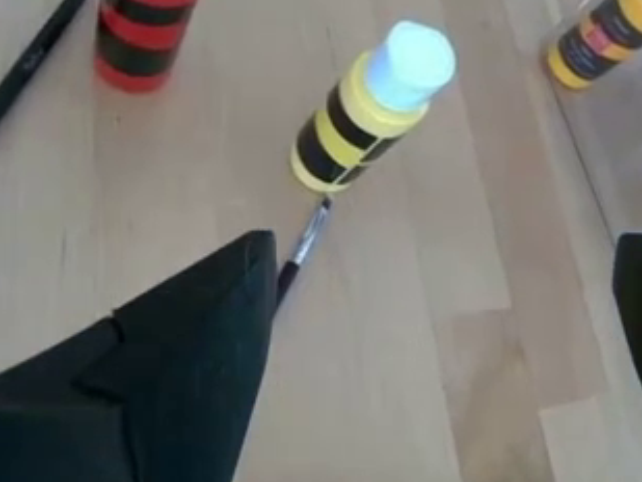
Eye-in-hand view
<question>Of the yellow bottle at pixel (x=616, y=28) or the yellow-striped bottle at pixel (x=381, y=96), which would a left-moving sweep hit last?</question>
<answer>the yellow-striped bottle</answer>
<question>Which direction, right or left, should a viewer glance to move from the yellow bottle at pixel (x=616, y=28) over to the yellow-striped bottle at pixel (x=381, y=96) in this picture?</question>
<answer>left</answer>
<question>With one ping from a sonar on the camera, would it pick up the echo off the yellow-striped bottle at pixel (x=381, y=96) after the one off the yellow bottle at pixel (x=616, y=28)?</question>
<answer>no</answer>
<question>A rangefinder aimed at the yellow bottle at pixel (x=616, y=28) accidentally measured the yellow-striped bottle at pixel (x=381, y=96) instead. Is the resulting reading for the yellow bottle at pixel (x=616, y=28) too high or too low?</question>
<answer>too low</answer>
